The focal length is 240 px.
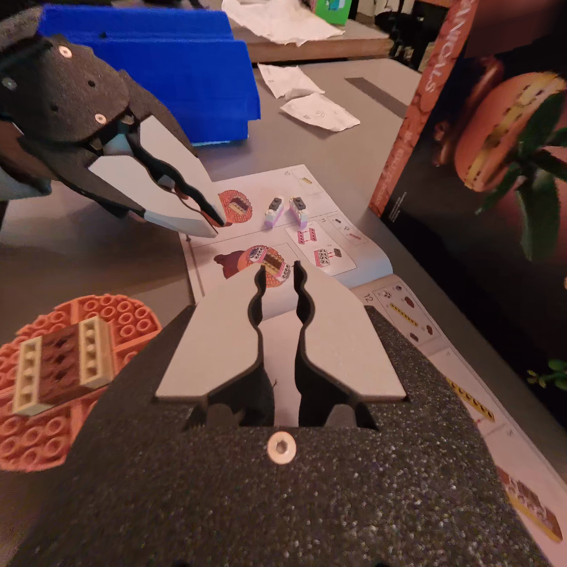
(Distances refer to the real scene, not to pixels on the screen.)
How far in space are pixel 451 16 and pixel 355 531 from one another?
26.0 centimetres

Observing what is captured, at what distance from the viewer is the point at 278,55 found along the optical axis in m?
0.528

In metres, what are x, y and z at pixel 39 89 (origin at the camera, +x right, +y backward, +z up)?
(-0.147, -0.143, 0.117)

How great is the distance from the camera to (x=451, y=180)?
18.2cm

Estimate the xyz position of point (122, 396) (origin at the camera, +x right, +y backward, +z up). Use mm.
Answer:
(-42, -62, -30)

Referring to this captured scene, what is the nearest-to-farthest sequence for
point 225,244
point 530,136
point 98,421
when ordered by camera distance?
point 98,421, point 530,136, point 225,244

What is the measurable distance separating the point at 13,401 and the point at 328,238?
0.236 metres

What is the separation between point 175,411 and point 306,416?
118mm

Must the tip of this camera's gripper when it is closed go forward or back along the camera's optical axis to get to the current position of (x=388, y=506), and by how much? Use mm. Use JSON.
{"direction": "back", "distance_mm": 101}

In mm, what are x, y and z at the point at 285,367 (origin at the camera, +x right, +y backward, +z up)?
(2, -173, -61)

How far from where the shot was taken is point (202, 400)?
62mm

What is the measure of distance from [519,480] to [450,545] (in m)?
0.173

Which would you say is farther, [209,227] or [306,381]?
[209,227]

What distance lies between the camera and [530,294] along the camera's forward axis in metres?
0.154

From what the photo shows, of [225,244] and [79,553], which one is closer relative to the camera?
[79,553]

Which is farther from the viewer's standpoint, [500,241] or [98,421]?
[500,241]

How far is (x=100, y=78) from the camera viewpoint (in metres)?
0.160

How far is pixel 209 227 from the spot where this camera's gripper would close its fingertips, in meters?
0.089

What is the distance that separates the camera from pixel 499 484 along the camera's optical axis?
0.047 metres

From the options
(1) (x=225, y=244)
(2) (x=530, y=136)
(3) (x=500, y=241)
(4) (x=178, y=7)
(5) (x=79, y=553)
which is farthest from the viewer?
(4) (x=178, y=7)

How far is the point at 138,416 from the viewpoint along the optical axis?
2.29 inches

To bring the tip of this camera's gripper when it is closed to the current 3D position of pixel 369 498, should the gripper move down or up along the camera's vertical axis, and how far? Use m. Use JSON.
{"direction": "down", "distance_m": 0.049}

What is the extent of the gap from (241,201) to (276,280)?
0.121 metres

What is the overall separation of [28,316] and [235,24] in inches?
29.78

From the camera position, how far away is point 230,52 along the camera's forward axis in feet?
0.826

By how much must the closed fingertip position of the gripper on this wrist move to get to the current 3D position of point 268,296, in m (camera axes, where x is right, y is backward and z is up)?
(-0.010, -0.052, -0.021)

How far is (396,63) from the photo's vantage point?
1.940ft
